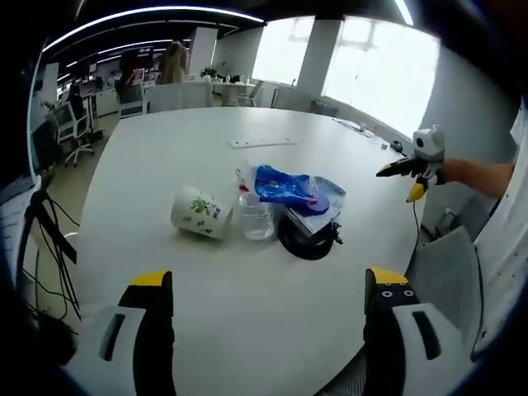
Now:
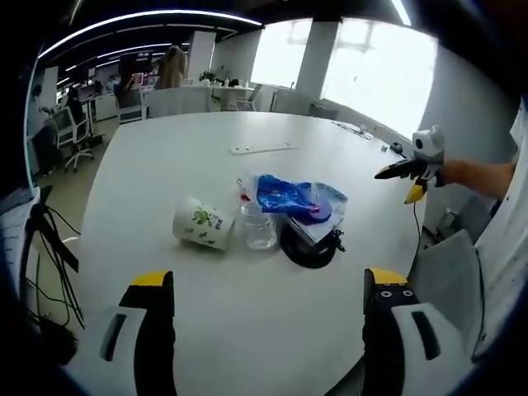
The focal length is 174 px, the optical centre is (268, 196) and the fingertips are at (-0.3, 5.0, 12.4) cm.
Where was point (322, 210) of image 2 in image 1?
[320, 202]
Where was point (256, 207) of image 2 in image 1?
[254, 197]
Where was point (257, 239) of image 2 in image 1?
[255, 229]
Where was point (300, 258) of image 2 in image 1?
[298, 249]
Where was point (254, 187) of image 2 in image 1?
[252, 177]
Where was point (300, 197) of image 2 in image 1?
[298, 189]
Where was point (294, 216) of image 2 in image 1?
[292, 207]
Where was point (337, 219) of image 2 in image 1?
[334, 212]
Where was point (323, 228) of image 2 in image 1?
[321, 220]
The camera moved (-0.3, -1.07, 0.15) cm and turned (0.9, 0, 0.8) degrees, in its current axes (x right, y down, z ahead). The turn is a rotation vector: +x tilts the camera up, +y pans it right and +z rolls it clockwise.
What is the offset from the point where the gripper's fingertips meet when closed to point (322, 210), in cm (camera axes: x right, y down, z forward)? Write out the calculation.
Same point in image 1: (320, 202)
Lens distortion: small
Without the rotation = (320, 202) rotated by (-0.9, 0, -0.8) degrees = (320, 204)
Disparity in y = 204 - 210 = -6 px, too small to triangulate
Depth ~ 34.6 cm
Right of the camera ~ 11.2 cm
Down from the camera ~ 3.0 cm
Offset = (right, down, depth) - fingertips = (11.2, 3.0, 34.6) - (-0.3, 5.0, 12.4) = (11.5, -2.0, 22.2) cm
Would closing now pinch that exact spot? no
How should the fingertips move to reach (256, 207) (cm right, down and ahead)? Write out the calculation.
Same point in image 1: (254, 197)
Lens distortion: small
Without the rotation = (254, 197) rotated by (-0.9, 0, -0.8) degrees = (254, 200)
Disparity in y = 200 - 207 = -7 px, too small to triangulate
Depth ~ 24.9 cm
Right of the camera = (x - centre x) * depth / focal length = (256 - 268) * 24.9 / 174 = -1.7 cm
Down from the camera = (y - centre y) * depth / focal length = (207 - 196) * 24.9 / 174 = 1.6 cm
Offset = (right, down, depth) - fingertips = (-1.7, 1.6, 24.9) - (-0.3, 5.0, 12.4) = (-1.4, -3.4, 12.5) cm
Would closing now pinch that exact spot? no
